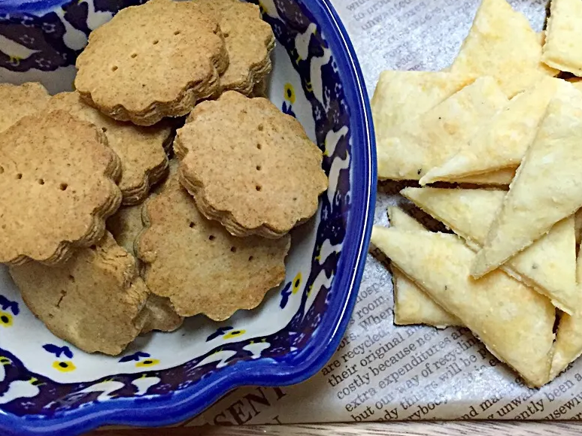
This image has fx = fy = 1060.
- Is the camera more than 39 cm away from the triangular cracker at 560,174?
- no
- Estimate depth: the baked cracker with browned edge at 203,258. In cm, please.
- approx. 28.7 cm
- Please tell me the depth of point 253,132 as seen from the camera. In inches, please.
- approx. 11.1 in
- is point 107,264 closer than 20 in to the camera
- yes
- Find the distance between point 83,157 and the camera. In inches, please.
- approx. 10.8 in
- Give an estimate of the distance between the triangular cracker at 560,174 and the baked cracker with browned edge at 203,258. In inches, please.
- approx. 3.9 in
